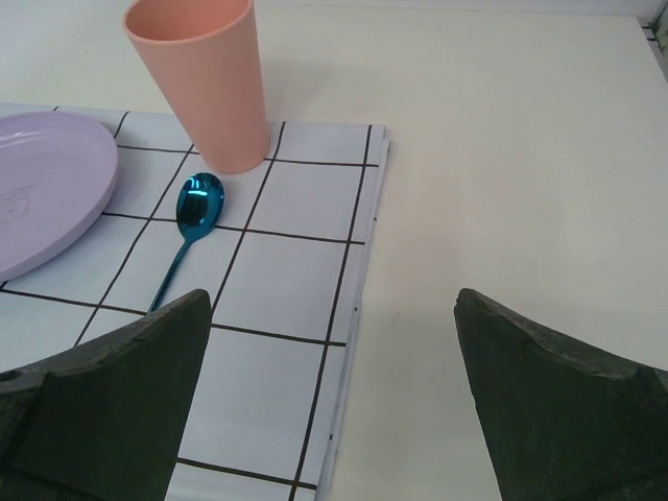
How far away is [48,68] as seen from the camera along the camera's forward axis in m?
0.491

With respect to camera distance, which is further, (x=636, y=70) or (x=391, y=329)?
(x=636, y=70)

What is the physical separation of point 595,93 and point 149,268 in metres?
0.448

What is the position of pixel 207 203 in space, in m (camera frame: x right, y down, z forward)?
(-0.100, -0.037, 0.314)

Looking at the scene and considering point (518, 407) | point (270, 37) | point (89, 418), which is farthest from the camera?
point (270, 37)

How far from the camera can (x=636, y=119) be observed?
37.9cm

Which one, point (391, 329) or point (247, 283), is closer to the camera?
point (391, 329)

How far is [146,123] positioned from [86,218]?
142 millimetres

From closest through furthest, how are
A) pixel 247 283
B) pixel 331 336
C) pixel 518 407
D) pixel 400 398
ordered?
pixel 518 407
pixel 400 398
pixel 331 336
pixel 247 283

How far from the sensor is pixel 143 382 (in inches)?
3.78

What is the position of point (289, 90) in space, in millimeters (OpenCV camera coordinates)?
(-51, -172, 435)

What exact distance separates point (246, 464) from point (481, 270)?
19.6 cm

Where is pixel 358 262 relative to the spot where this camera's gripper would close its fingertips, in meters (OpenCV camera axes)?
(0.017, -0.008, 0.150)

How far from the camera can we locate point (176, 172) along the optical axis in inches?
14.43

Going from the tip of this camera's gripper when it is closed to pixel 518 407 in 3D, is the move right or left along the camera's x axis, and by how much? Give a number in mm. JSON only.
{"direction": "right", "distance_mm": 46}

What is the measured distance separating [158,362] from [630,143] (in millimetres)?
420

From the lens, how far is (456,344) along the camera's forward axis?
0.848ft

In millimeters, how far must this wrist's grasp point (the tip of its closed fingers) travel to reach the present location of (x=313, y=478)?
126

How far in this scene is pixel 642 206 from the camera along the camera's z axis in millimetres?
317

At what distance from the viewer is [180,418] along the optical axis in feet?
0.389

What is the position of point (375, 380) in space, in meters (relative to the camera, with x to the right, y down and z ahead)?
(0.023, 0.079, 0.248)

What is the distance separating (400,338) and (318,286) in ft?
0.221

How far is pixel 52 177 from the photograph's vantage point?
364 millimetres

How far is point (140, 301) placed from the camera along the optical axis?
0.289 metres

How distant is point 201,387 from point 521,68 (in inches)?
17.47

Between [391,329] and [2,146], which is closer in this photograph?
[391,329]

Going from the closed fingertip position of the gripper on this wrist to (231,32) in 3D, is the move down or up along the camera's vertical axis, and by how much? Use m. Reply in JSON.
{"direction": "up", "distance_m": 0.156}
